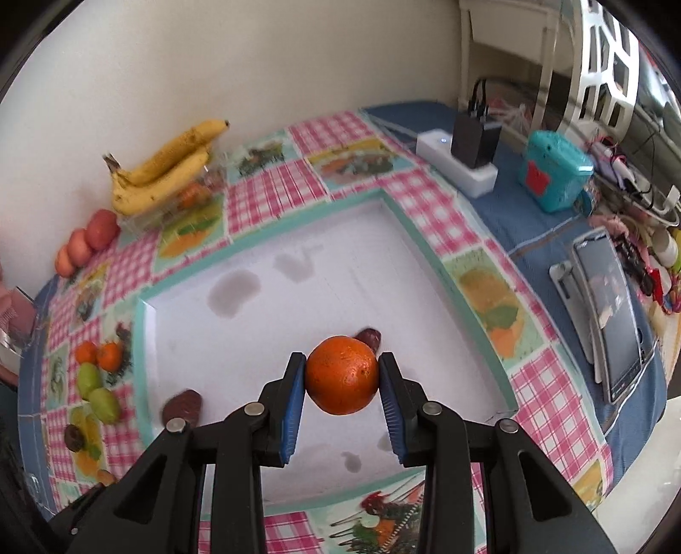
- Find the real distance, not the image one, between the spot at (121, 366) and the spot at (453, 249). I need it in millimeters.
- 397 millimeters
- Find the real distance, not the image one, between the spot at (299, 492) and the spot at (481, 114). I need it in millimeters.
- 385 millimeters
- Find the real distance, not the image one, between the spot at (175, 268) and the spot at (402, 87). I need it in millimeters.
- 521 millimeters
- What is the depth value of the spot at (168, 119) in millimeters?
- 307 millimeters
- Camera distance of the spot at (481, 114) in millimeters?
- 197 millimeters
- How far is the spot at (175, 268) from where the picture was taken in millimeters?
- 271 millimeters
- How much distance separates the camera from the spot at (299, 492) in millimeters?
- 153 millimeters
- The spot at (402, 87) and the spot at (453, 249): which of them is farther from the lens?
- the spot at (402, 87)
